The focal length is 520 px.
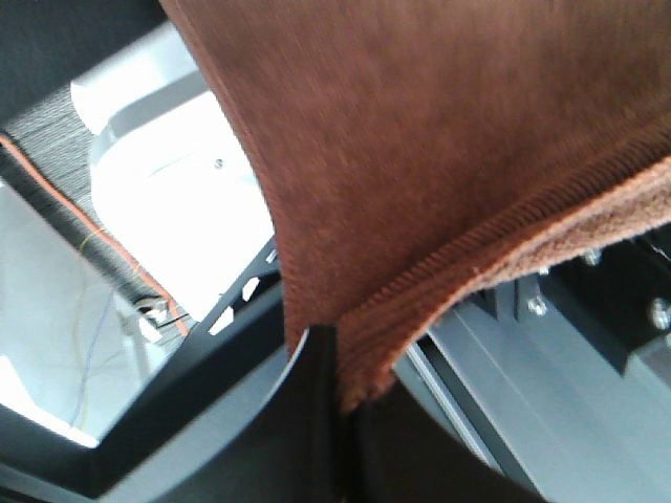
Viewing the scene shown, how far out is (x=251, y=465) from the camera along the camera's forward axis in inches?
2.62

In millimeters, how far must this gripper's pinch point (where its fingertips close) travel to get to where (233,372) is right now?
174

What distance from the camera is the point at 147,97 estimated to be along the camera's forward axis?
1.361ft

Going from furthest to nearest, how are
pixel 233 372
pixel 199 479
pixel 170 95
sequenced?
1. pixel 170 95
2. pixel 233 372
3. pixel 199 479

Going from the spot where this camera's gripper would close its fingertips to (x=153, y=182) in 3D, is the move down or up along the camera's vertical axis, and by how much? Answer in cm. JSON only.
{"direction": "up", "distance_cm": 6.9}

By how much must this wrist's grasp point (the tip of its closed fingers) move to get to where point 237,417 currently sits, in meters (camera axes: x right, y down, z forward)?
(-0.054, 0.075, 0.172)

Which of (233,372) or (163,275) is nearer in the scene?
(233,372)

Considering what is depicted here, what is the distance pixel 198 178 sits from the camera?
1.413ft

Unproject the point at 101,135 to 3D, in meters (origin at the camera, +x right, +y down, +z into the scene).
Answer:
(-0.188, -0.075, 0.422)

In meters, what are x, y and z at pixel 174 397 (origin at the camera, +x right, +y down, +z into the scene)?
(-0.082, 0.088, 0.270)

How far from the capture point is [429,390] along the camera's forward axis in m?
0.39

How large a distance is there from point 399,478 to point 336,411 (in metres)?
0.03

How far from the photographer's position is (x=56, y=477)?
0.734 feet

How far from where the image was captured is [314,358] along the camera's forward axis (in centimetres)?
9.9

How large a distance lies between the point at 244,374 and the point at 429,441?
0.725 ft

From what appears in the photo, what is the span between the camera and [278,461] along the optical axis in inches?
2.66

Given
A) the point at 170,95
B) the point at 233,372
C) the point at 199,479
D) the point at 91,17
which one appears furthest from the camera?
the point at 170,95

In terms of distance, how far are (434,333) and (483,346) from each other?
0.04 m

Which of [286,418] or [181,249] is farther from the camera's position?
[181,249]

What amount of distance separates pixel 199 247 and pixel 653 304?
36.5 cm

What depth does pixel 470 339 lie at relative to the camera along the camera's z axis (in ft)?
1.19

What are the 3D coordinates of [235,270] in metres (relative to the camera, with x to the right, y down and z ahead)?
(-0.097, 0.042, 0.509)

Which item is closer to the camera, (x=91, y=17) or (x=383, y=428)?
(x=383, y=428)

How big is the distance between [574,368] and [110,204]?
0.36m

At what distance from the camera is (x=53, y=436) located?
234 millimetres

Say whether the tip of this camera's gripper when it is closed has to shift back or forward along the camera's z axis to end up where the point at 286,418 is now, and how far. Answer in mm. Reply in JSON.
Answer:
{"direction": "back", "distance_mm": 41}

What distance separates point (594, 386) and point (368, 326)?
216 mm
